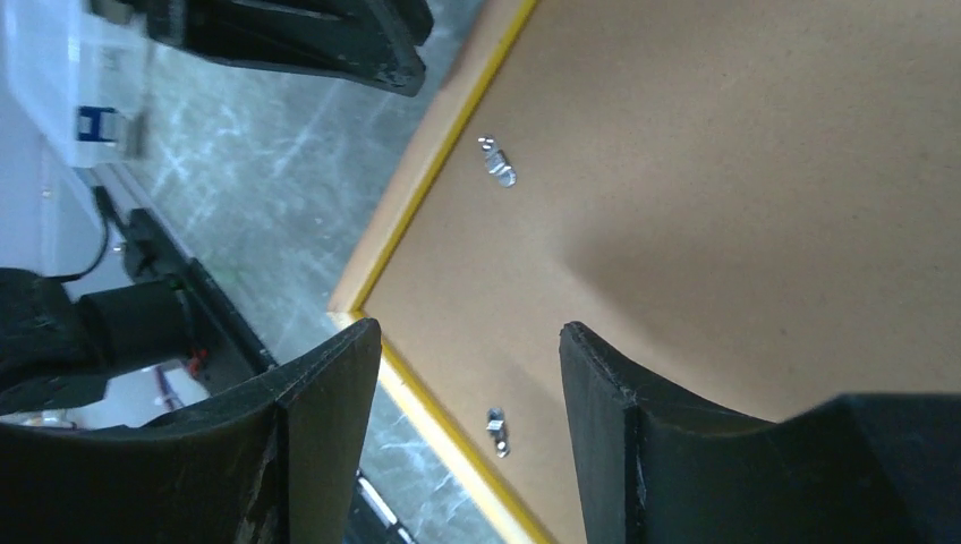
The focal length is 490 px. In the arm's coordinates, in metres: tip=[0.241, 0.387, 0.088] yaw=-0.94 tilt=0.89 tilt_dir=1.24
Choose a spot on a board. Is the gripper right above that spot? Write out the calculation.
Board: at (703, 193)
Where the gripper would land: (561, 295)
Gap right in the image ≈ 0.050 m
Gap up in the image ≈ 0.041 m
Image right, in the arm's axes = (cos(yaw), sin(yaw)) = (cos(-0.94), sin(-0.94)) = (0.590, -0.808)
Image up, in the arm's axes = (-sin(yaw), cos(yaw)) = (0.808, 0.590)
Move = gap right · image right + gap up · image up = 0.050 · (0.590, -0.808) + 0.041 · (0.808, 0.590) = (0.063, -0.016) m
Goal = tip + move = (0.241, 0.387) + (0.063, -0.016) = (0.304, 0.371) m
Distance to move = √(0.063² + (-0.016)²) = 0.065 m
Lined up (within 0.02 m)? 0.065 ≥ 0.02, so no
